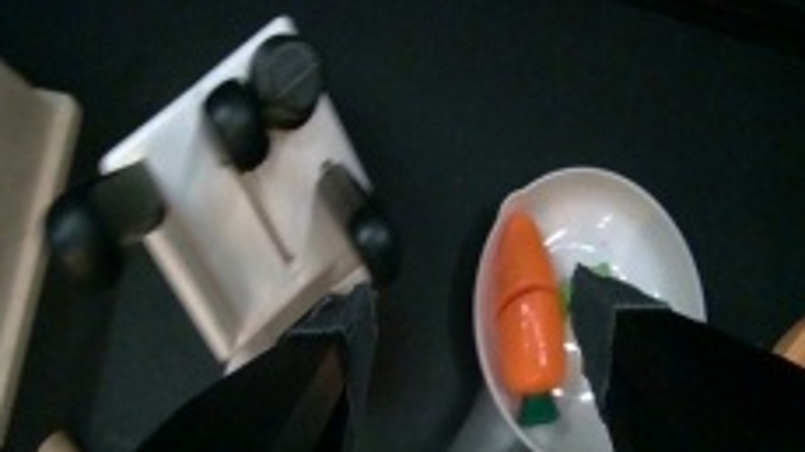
Prompt: The carrot at <526, 292> less wide than 6 centimetres?
Response: Yes.

Prompt: Let me know the depth of the carrot at <526, 292>. Roughly is fine.
Response: Roughly 26 centimetres.

